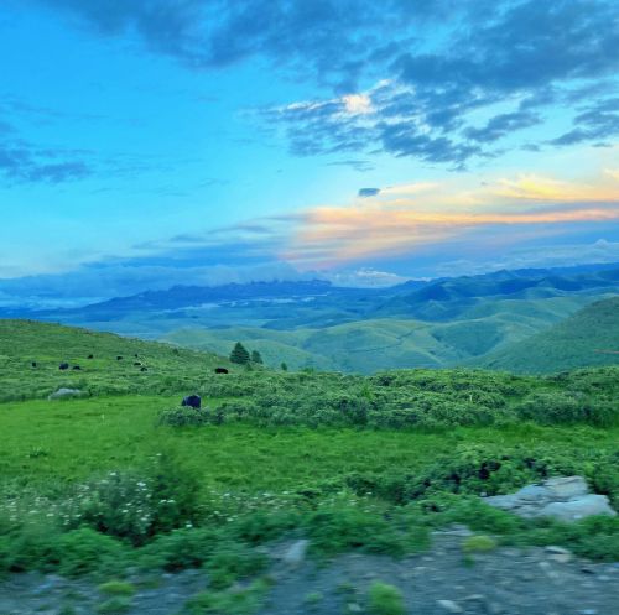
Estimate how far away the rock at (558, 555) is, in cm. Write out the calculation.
Endpoints: (544, 548), (572, 559)
Real size ~ 43.2 cm
Apparent size = sqrt((572 - 544)**2 + (559 - 548)**2) = 30 px
Focal length ~ 560 px
Depth = focal length * real size / apparent size = 560 * 43.2 / 30 = 806.4 cm
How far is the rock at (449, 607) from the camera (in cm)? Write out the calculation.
Endpoints: (438, 600), (462, 612)
Real size ~ 32.4 cm
Apparent size = sqrt((462 - 438)**2 + (612 - 600)**2) = 27 px
Depth = focal length * real size / apparent size = 560 * 32.4 / 27 = 672.0 cm
